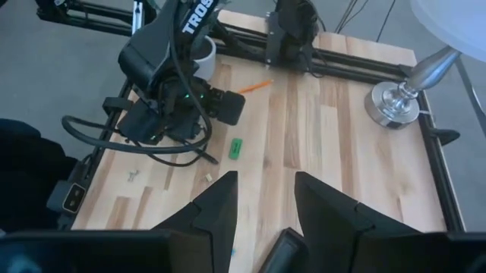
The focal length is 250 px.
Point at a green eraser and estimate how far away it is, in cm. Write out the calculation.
Pixel: (237, 141)
Edges: (233, 158), (238, 138)
Apparent size = sqrt((238 - 233)^2 + (158 - 138)^2) = 21 px
Actual size ≈ 4.6 cm
Distance = focal length * actual size / apparent size = 250 * 4.6 / 21 = 54.8 cm
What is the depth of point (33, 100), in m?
1.422
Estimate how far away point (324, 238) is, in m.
0.077
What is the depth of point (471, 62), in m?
2.164
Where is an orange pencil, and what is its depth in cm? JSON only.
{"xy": [267, 83], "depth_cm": 63.2}
